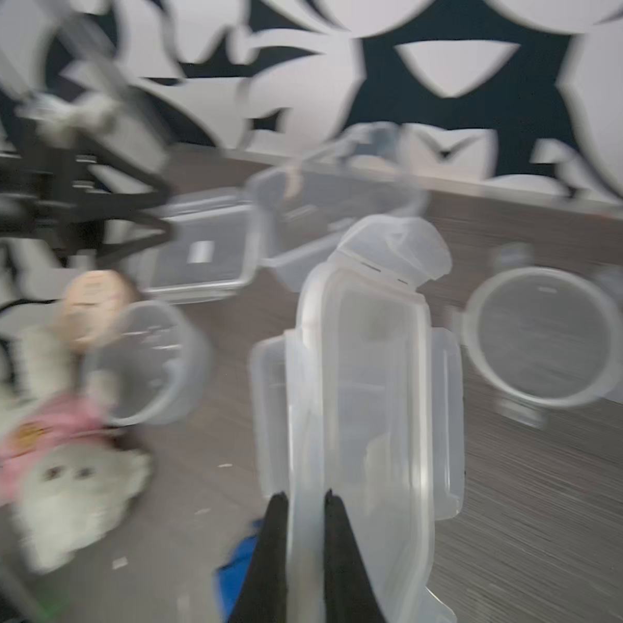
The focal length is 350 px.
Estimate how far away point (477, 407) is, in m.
0.40
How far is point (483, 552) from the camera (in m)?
0.35
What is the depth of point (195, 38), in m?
0.52
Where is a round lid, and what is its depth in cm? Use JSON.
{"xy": [544, 327], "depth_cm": 40.7}
